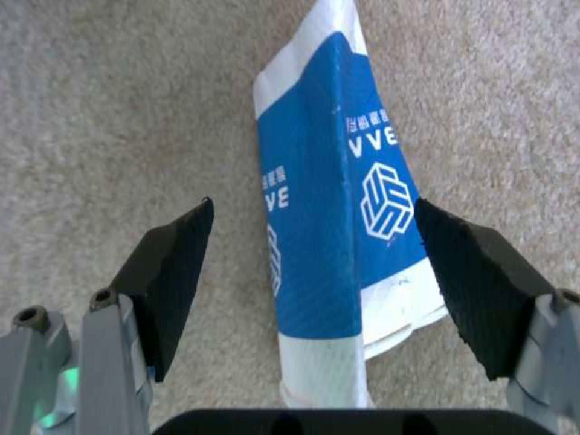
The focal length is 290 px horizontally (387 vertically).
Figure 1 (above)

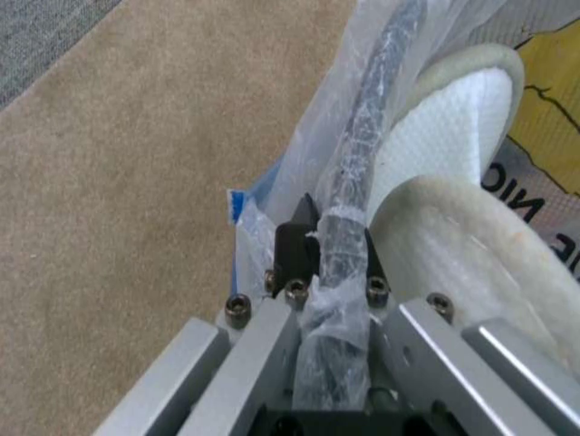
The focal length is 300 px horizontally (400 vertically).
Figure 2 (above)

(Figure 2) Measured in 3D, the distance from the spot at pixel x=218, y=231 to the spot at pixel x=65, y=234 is 18.0cm.
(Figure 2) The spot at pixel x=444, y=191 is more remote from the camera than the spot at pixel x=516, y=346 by 6.5cm.
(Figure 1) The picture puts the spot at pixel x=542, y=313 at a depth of 7.3cm.
